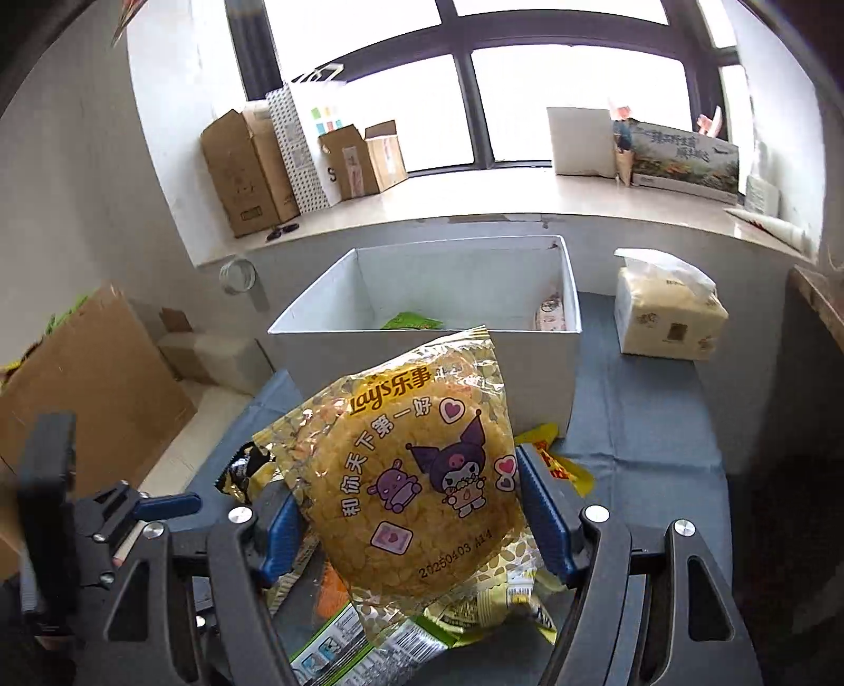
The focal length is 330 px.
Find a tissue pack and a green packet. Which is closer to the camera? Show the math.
Tissue pack: at (668, 317), depth ≈ 27.7 cm
Green packet: at (410, 320), depth ≈ 47.8 cm
Compare the depths: 27.7 < 47.8
Answer: tissue pack
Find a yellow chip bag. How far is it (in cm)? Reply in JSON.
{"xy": [418, 476], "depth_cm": 8.9}
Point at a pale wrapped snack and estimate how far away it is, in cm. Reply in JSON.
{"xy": [550, 312], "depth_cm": 33.6}
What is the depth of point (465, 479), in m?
0.09
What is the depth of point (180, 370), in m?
1.05
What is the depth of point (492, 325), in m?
0.43
